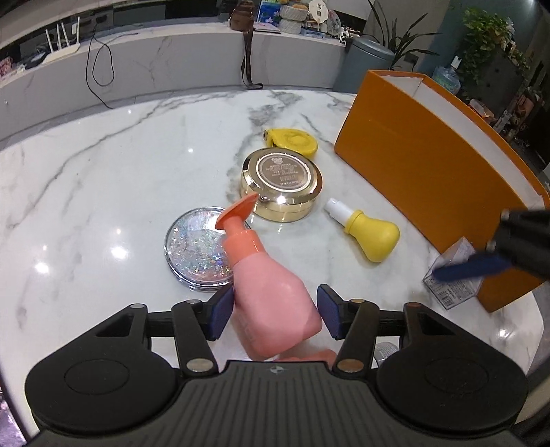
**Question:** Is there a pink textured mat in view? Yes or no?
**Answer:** no

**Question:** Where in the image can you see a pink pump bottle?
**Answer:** <272, 303>

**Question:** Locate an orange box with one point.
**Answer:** <423, 179>

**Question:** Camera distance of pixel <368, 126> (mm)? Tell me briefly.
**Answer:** Maybe 248 millimetres.

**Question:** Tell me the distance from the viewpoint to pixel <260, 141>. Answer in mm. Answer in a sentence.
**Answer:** I'd say 288 millimetres.

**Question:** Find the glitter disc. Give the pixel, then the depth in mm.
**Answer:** <196, 251>, 182 millimetres

